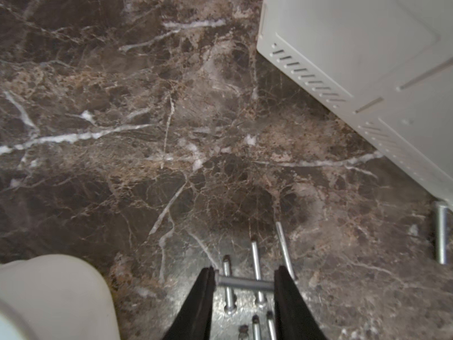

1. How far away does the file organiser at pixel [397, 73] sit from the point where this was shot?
0.082 meters from the camera.
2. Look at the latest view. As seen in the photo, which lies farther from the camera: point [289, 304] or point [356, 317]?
Point [356, 317] is further away.
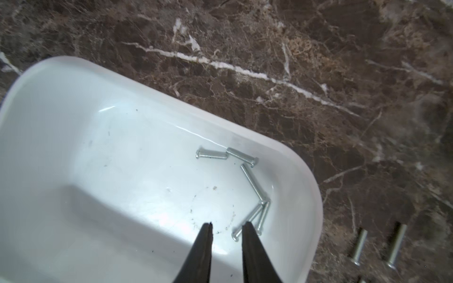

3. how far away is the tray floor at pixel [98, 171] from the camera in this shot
That's 0.177 meters.
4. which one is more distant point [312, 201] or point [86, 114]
That would be point [86, 114].
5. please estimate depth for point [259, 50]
About 0.179 meters.
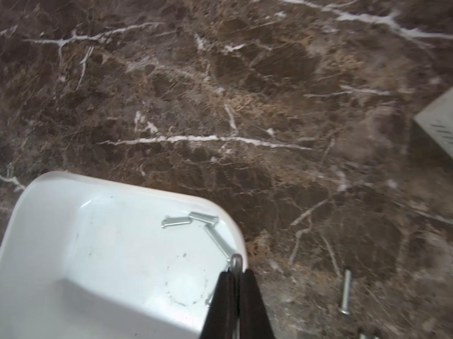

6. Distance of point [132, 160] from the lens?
Depth: 0.274 meters.
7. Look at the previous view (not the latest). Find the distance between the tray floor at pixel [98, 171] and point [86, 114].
Around 0.059 meters.
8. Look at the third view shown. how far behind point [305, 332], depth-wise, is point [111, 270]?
Around 0.059 meters deeper.
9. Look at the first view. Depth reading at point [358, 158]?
It's about 0.139 meters away.
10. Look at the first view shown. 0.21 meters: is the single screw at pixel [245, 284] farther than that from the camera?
No.
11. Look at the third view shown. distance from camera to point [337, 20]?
Point [337, 20] sits about 0.236 meters away.
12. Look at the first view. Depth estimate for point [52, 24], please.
That's 0.156 meters.
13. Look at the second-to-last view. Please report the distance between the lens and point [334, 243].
Its depth is about 0.168 meters.
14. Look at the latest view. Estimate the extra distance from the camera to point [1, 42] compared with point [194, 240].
Estimated 0.167 meters.
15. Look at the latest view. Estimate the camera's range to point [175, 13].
Estimated at 0.302 meters.
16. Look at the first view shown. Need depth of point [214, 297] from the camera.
The camera is 0.144 meters from point [214, 297].
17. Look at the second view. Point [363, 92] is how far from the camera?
About 0.173 meters from the camera.
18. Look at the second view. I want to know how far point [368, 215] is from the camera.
0.167 meters or so.
